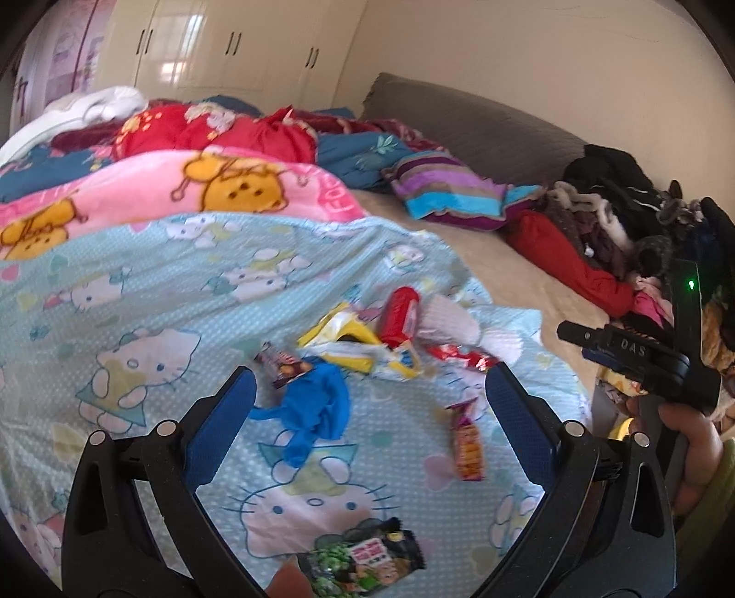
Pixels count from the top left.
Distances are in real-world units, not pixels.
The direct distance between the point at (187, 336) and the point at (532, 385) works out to 38.5cm.
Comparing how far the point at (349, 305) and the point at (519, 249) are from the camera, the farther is the point at (519, 249).
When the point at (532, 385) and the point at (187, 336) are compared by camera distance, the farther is the point at (532, 385).
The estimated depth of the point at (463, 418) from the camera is 21.6cm.
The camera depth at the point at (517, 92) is 128.6cm.
